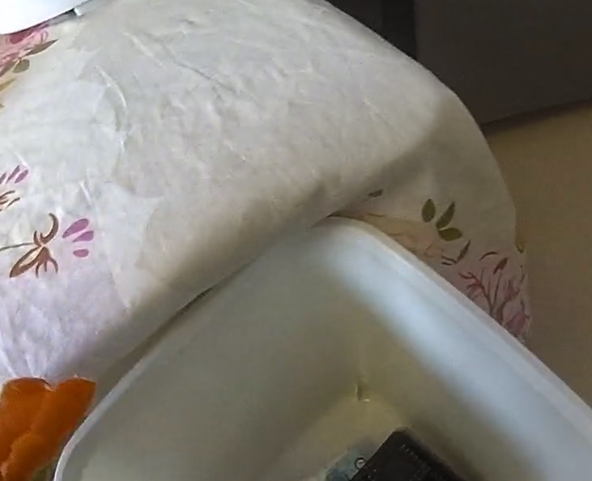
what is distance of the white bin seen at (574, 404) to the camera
18.3 cm
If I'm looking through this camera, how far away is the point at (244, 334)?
26.7 cm
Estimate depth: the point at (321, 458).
40.9 cm
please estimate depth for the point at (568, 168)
55.6 cm
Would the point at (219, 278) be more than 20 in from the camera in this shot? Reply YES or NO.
NO
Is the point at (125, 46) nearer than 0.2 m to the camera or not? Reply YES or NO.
NO
